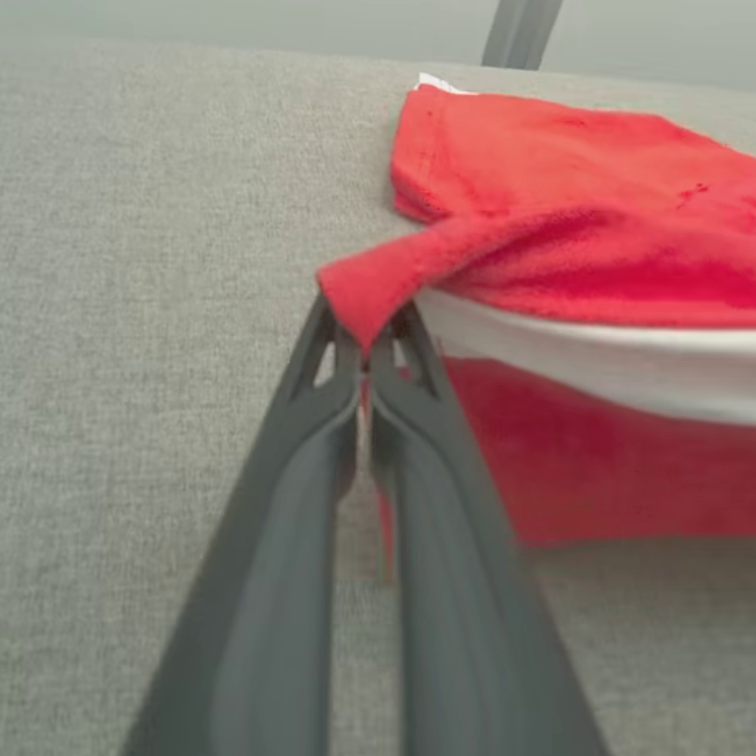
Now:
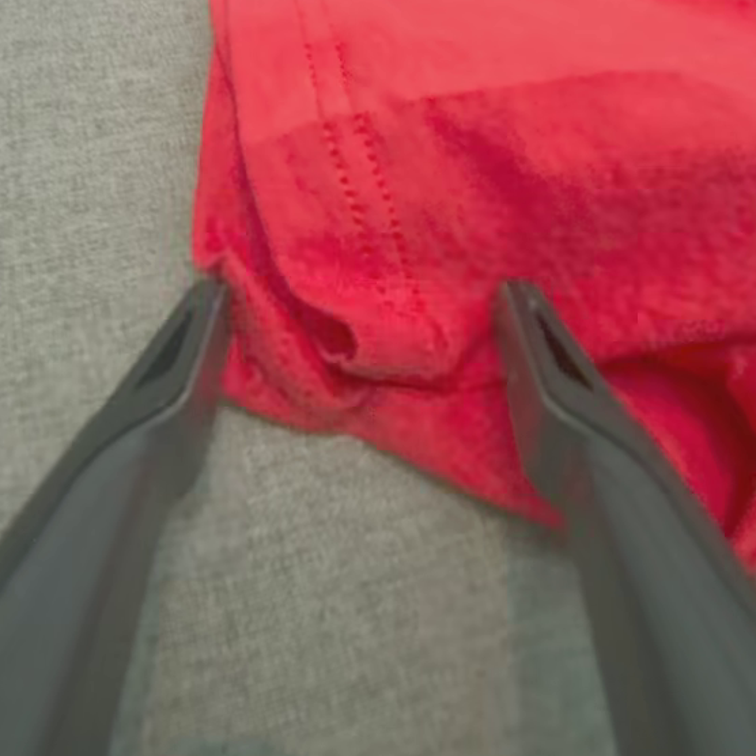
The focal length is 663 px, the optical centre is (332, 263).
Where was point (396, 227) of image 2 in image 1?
[464, 163]
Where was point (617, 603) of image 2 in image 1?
on the gripper
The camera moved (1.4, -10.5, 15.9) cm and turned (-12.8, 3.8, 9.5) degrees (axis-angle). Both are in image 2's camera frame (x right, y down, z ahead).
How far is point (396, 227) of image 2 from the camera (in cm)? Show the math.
Match in image 1: (464, 163)
Lens distortion: small
Corrected for the turn = (464, 163) rotated by (12.8, -3.8, -9.5) degrees = (394, -12)
Shift in y = -12 - 227 = -239 px
Pixels from centre = -12 - 263 = -275 px
Depth = (focal length * move down - pixels from centre * move ahead) / shift = (663 * (-10.5) - (-275) * 15.9) / (-239) = (-6961.5 - (-4372.5)) / (-239) = -2589 / (-239) = 10.8 cm
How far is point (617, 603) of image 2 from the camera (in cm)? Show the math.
Match in image 1: it moves with the camera, so can't triangulate
Estimated depth: about 6.6 cm
